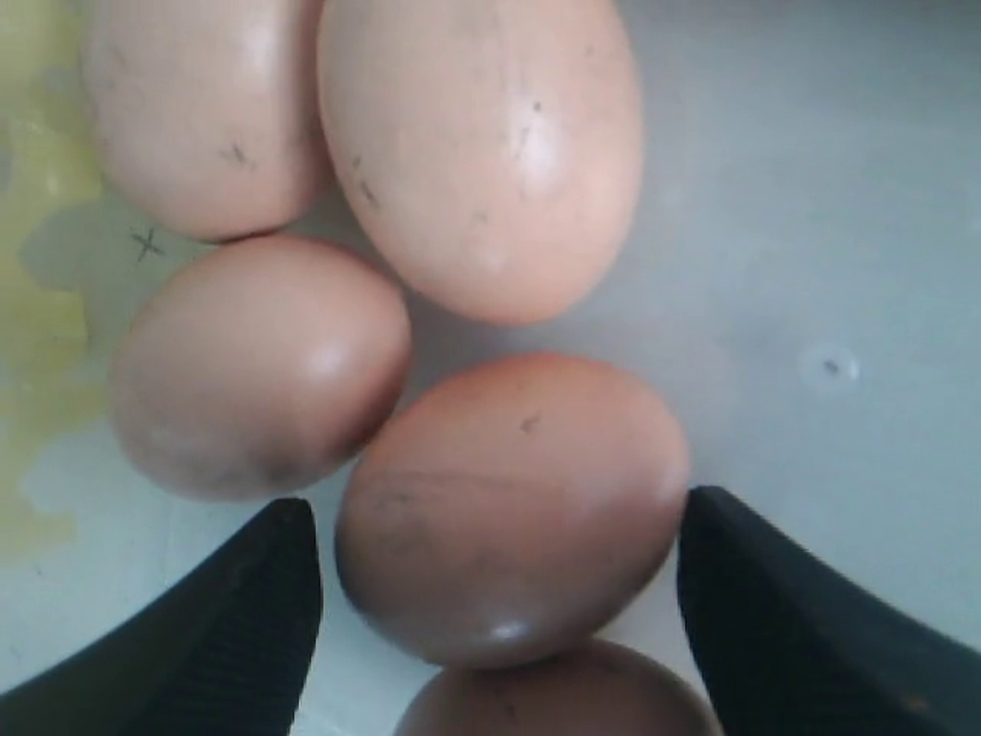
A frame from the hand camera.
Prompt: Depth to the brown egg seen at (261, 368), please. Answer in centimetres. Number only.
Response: 11.4

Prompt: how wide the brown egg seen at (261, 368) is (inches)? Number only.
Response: 2.0

